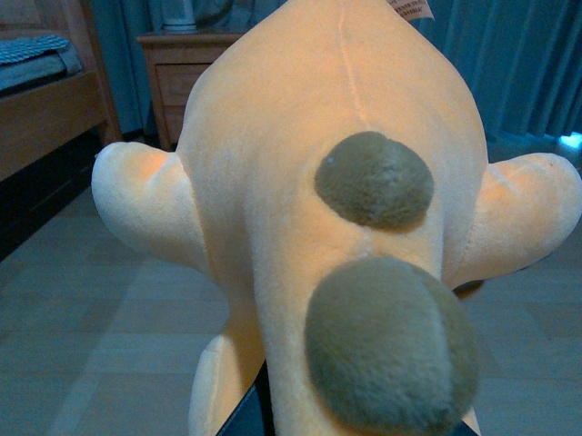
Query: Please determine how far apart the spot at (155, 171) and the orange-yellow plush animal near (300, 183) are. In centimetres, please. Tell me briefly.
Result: Best guess: 6.9 cm.
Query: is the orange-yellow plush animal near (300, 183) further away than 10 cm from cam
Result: No.
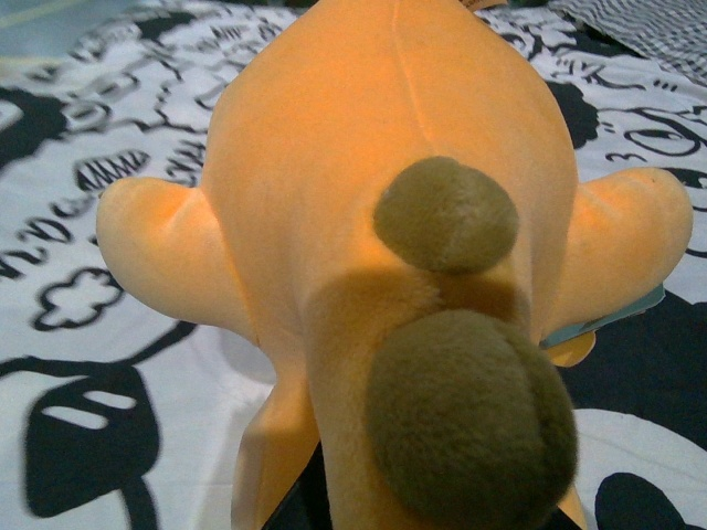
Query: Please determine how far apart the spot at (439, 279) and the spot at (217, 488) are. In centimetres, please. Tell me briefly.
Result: Best guess: 21.8 cm.
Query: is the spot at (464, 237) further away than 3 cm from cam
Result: Yes.
